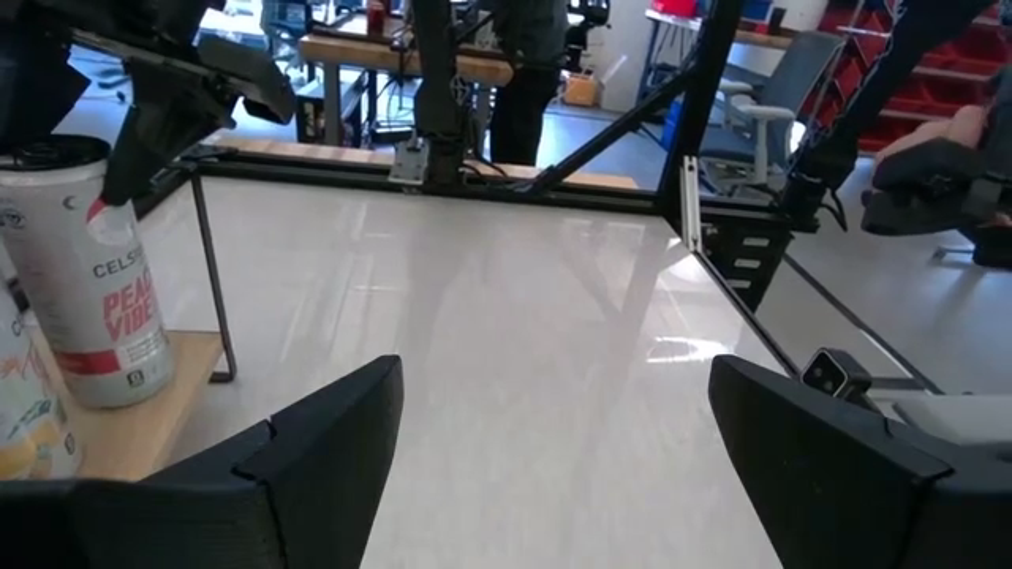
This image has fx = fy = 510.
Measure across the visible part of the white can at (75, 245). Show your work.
Actual span: about 15.5 cm
Edges: (36, 144), (137, 400)
Span in pixels = sqrt((137 - 36)^2 + (400 - 144)^2) = 275 px
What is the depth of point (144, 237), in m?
0.572
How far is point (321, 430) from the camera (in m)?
0.071
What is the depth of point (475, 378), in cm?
46.9
